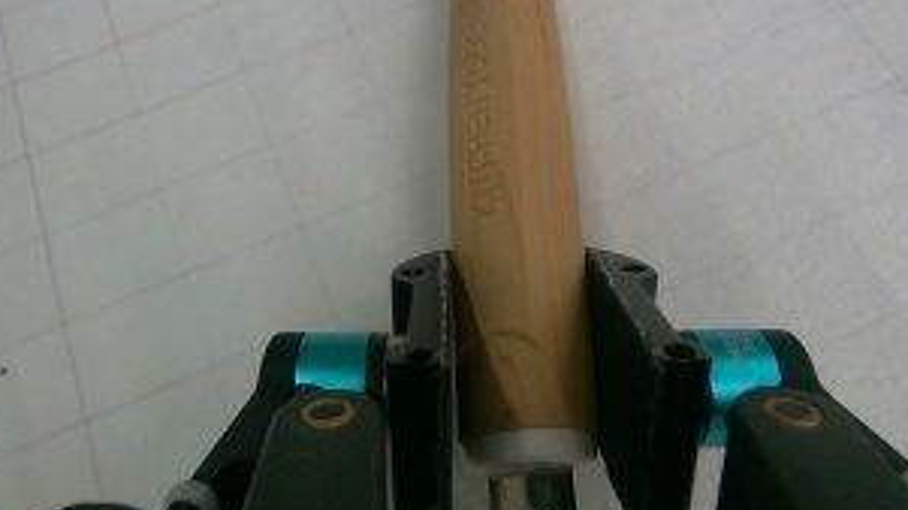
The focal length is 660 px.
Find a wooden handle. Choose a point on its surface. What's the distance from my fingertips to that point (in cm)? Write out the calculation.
Where the fingertips would meet: at (500, 321), depth: about 11.2 cm
Wooden handle: at (514, 185), depth: about 9.2 cm
Ahead = object depth - fingertip depth = 9.2 - 11.2 = -2.0 cm
Right of the fingertips: about 0.0 cm
Down from the fingertips: about -2.0 cm
Total distance = sqrt(ahead^2 + right^2 + down^2) = sqrt((-2.0)^2 + 0.0^2 + (-2.0)^2) = 2.8 cm
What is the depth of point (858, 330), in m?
0.112
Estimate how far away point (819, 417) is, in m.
0.064
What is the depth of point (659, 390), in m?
0.069
